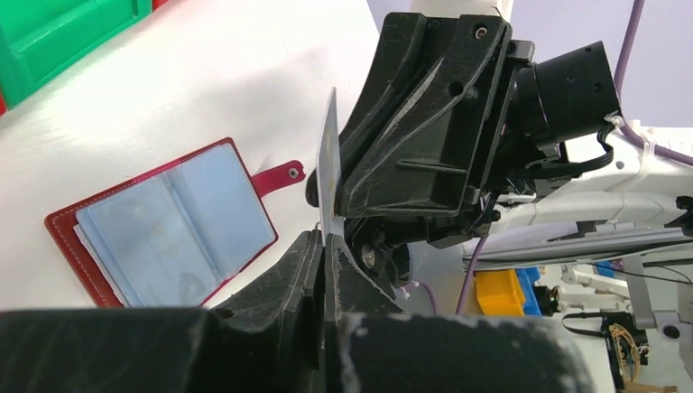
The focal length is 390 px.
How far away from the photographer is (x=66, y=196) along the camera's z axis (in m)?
0.225

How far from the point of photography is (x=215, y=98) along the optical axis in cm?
33.9

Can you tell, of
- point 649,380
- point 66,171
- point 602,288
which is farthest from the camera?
point 649,380

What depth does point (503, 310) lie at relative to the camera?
32.43 inches

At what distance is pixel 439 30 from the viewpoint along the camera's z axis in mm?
213

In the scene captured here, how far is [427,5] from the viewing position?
0.226 metres

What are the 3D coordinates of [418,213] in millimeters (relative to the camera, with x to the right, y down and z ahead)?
(35, 8, 194)

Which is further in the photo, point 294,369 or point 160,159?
point 160,159

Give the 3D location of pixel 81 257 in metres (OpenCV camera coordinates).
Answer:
(-0.155, 0.036, 0.223)

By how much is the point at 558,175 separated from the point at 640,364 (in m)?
3.074

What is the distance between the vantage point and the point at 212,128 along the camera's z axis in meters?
0.330

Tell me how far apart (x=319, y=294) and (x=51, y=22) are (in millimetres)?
207

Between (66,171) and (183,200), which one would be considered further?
(183,200)

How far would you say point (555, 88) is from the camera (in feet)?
0.819

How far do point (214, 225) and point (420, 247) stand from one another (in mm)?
424

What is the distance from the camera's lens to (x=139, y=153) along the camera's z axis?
0.269 metres

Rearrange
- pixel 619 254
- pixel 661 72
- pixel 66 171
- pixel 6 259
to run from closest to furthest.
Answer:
pixel 6 259 < pixel 66 171 < pixel 661 72 < pixel 619 254

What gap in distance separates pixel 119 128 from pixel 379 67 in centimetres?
18.1

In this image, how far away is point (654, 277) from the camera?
27.21 inches

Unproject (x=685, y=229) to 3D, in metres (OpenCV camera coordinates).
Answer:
(0.351, 0.034, 0.410)

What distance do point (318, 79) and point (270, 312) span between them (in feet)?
1.473

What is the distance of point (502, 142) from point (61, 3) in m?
0.308

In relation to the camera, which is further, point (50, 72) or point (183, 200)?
point (183, 200)
